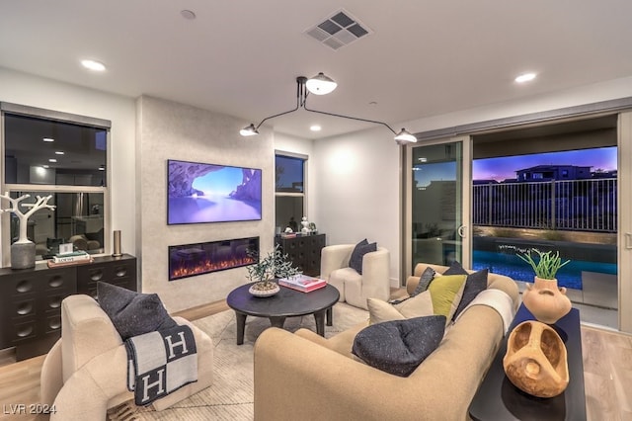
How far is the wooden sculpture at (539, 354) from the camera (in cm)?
118.2
